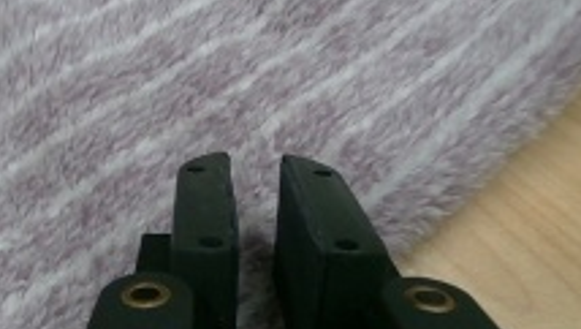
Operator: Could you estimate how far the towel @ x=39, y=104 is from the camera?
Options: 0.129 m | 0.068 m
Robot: 0.129 m
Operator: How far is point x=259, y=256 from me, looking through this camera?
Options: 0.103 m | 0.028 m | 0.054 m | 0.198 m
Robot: 0.103 m
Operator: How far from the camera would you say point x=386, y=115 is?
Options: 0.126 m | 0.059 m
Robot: 0.126 m
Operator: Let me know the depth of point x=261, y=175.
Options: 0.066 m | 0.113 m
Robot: 0.113 m
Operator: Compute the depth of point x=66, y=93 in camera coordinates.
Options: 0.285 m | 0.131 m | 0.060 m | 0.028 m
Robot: 0.131 m
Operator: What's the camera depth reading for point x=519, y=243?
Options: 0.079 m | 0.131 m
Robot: 0.131 m
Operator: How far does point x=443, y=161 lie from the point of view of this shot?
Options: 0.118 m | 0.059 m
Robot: 0.118 m
